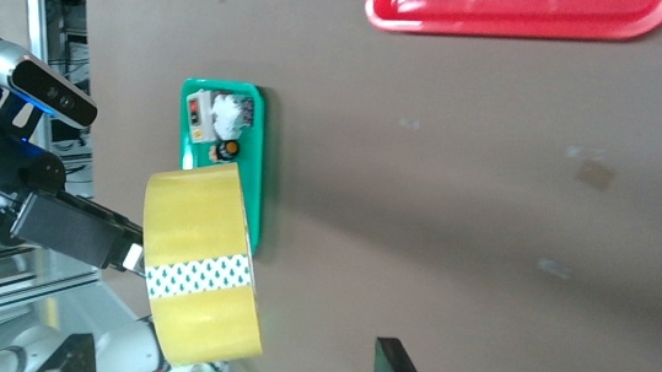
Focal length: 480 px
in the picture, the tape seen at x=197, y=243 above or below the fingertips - above
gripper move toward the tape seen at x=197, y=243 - left by 0.03 meters, up by 0.02 meters, forward by 0.08 meters
